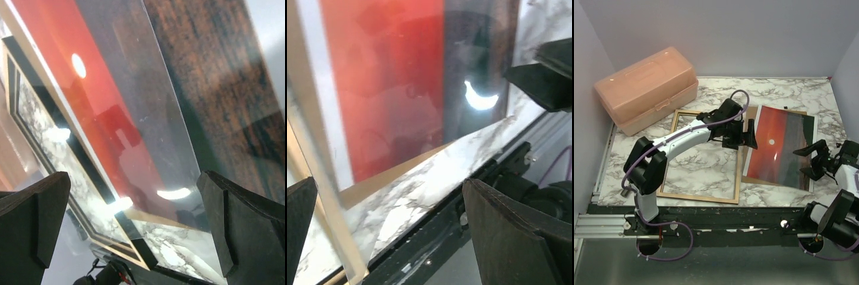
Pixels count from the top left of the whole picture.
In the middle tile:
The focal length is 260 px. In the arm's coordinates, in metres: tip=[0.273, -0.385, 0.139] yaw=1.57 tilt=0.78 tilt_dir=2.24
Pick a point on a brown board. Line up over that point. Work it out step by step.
Brown board: at (388, 176)
Spot straight below the gripper: (316, 132)
Gap right in the image ≈ 0.076 m
Gap up in the image ≈ -0.072 m
Image right, in the arm's axes = (cos(yaw), sin(yaw)) = (cos(1.57), sin(1.57)) = (0.001, 1.000)
Image up, in the arm's axes = (-sin(yaw), cos(yaw)) = (-1.000, 0.001)
Move = gap right * image right + gap up * image up = 0.076 * (0.001, 1.000) + (-0.072) * (-1.000, 0.001) = (0.072, 0.076) m
New position = tip + move = (0.273, -0.385) + (0.072, 0.076) = (0.345, -0.309) m
Distance to move = sqrt(0.072^2 + 0.076^2) = 0.105 m
Lined up before the move (within 0.02 m)? 0.105 >= 0.02, so no
